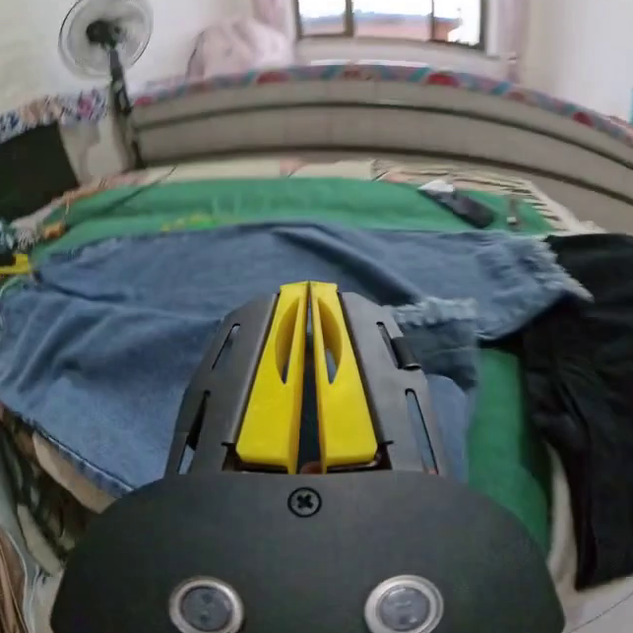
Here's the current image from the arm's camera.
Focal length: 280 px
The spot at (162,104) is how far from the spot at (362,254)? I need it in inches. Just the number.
66.6
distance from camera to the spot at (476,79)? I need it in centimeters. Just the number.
85.2
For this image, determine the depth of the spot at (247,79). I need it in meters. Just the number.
1.064
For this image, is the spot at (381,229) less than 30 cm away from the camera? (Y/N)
N
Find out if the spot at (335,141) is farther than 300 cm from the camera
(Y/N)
N
